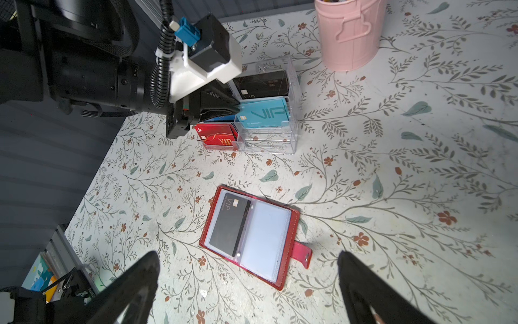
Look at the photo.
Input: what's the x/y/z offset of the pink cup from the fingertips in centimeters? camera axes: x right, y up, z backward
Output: (14.4, 21.1, -16.2)
